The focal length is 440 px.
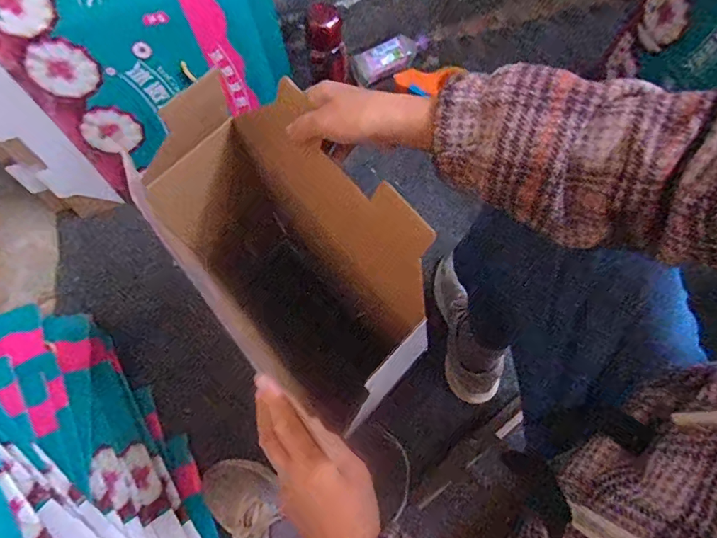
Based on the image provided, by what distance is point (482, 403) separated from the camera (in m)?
0.705

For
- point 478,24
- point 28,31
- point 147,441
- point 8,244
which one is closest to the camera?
point 28,31

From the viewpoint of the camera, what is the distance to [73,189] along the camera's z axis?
82.3 cm

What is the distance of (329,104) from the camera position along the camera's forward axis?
1.207ft

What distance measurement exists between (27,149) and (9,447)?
486mm

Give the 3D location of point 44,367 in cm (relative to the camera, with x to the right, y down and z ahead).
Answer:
(-48.3, 15.1, 67.0)

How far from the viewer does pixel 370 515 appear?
328mm

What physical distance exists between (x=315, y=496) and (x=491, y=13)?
1.012m

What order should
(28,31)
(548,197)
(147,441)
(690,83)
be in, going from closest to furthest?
(548,197)
(28,31)
(147,441)
(690,83)

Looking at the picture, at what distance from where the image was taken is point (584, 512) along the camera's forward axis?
0.871ft

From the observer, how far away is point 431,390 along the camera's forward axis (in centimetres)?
72.1

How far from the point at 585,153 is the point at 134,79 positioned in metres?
0.689

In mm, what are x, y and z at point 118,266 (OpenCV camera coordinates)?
(-459, -5, 833)

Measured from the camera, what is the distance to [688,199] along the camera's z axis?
27.3 cm

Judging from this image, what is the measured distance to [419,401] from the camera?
72.2 cm

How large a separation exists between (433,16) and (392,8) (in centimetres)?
10.1

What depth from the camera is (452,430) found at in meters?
0.713

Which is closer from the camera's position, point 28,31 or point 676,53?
point 28,31

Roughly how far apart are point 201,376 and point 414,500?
419mm

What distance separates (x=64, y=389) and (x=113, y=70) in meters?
0.500

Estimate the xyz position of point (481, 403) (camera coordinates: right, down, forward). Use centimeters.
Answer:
(19.9, 21.9, 70.6)

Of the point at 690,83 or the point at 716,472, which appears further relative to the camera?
the point at 690,83

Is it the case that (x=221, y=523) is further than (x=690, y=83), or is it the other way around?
(x=690, y=83)
